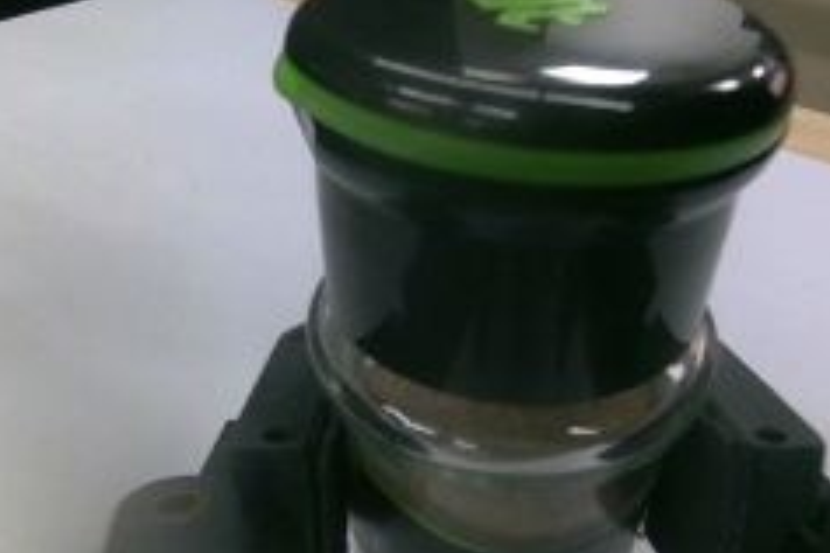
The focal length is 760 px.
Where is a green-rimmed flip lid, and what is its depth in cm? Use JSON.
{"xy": [541, 71], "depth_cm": 4.2}
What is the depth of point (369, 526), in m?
0.08
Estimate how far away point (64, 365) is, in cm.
18.9
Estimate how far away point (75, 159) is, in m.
0.27
